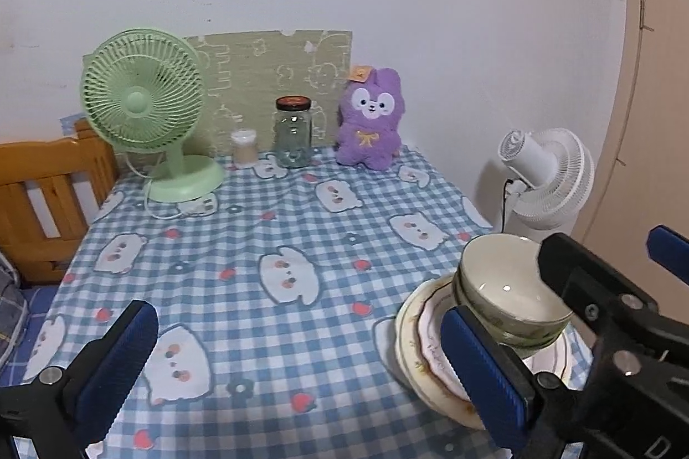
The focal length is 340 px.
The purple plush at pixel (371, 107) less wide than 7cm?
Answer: No
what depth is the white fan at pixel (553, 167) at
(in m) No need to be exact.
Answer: 0.70m
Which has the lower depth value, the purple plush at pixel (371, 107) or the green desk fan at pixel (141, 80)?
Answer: The green desk fan
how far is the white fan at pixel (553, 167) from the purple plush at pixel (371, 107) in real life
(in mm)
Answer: 520mm
